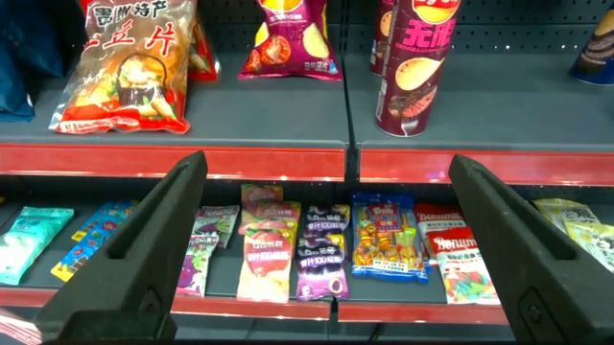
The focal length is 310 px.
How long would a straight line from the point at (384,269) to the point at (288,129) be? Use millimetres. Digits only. 418
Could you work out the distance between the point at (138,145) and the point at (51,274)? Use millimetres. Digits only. 613
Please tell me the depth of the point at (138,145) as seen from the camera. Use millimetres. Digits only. 393
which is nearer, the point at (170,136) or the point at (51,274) point at (170,136)
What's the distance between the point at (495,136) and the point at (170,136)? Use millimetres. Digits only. 405
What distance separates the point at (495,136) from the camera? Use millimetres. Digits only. 389
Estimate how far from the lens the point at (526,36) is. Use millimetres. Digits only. 569
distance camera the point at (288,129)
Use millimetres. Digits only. 404
